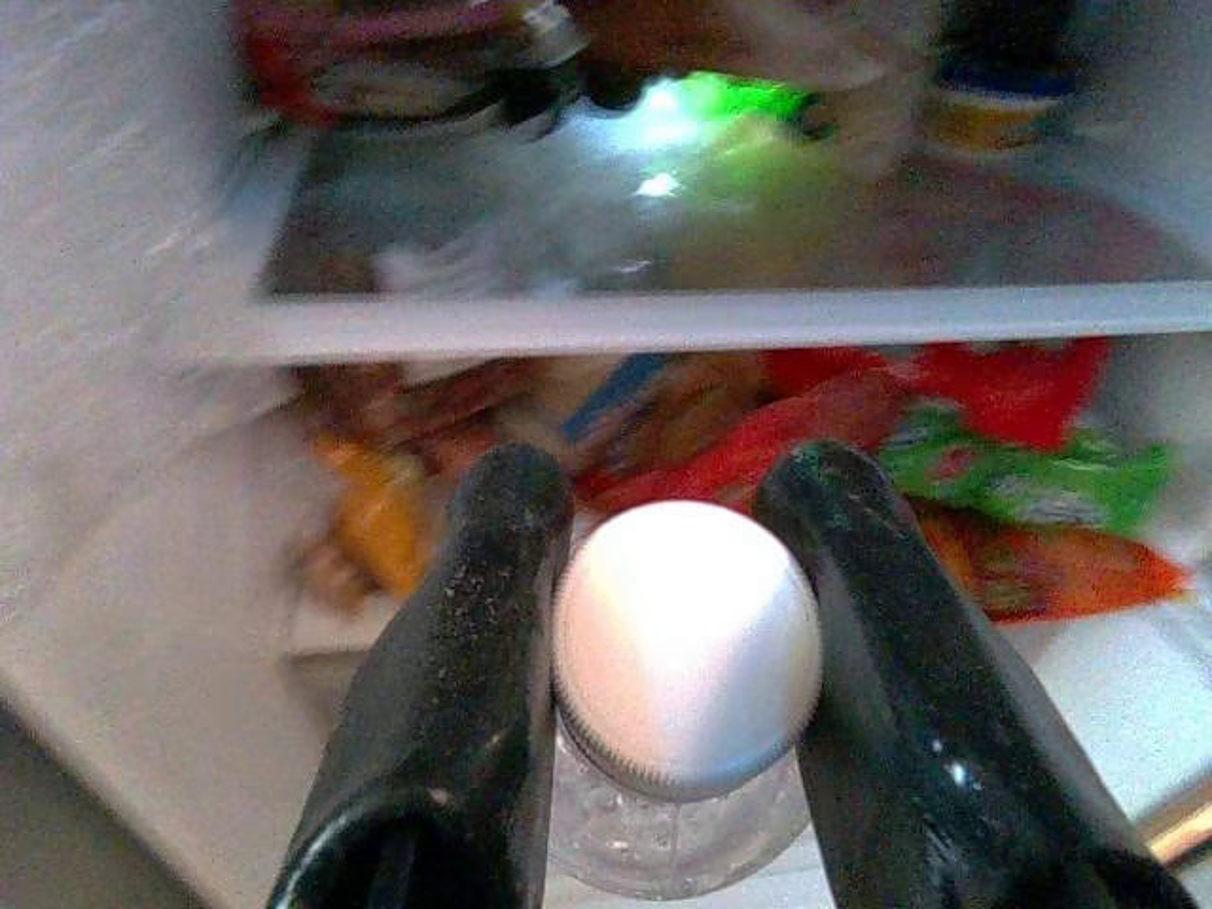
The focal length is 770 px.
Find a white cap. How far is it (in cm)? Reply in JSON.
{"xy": [688, 635], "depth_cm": 7.2}
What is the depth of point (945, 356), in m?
0.42
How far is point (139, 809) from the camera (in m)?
0.33
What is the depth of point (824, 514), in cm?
7.9
